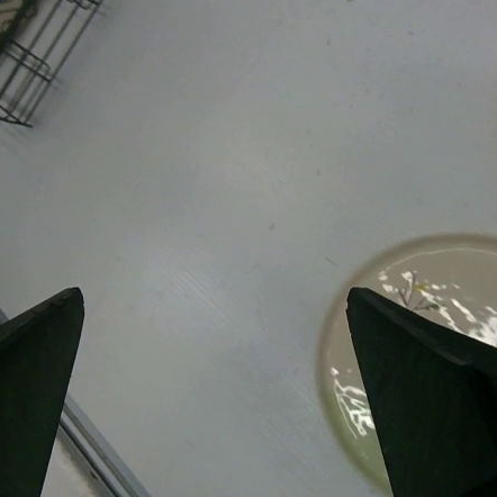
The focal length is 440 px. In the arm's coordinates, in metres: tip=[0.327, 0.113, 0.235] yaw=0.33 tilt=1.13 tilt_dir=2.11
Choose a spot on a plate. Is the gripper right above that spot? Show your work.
Plate: pixel (495, 289)
Spot straight below the gripper: (334, 322)
Offset right in the picture: about 0.119 m
Offset up in the picture: about 0.021 m
Picture right, in the arm's axes = (cos(yaw), sin(yaw)) = (cos(0.33), sin(0.33)) = (0.946, 0.324)
Picture up, in the arm's axes = (-sin(yaw), cos(yaw)) = (-0.324, 0.946)
Move = offset right * picture right + offset up * picture up = 0.119 * (0.946, 0.324) + 0.021 * (-0.324, 0.946) = (0.106, 0.058) m
Target = tip + move = (0.327, 0.113) + (0.106, 0.058) = (0.433, 0.171) m
Length of the move = sqrt(0.106^2 + 0.058^2) = 0.121 m
Lined up (within 0.02 m)? 0.121 >= 0.02, so no
